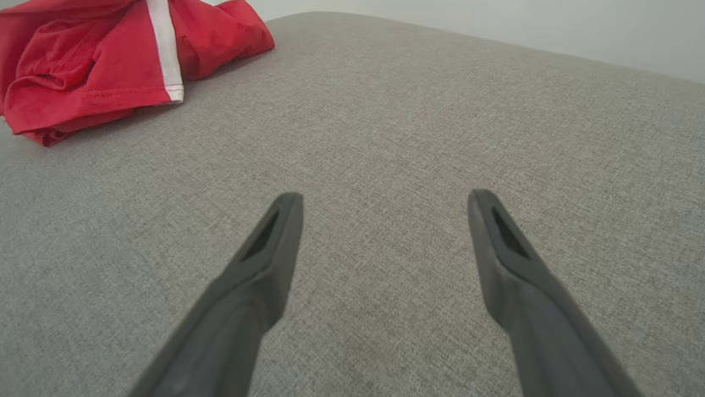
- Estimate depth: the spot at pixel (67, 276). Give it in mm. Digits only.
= 230
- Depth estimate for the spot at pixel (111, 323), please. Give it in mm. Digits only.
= 199
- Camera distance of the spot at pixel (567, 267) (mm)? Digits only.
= 158
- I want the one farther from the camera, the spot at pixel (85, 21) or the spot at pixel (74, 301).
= spot at pixel (85, 21)
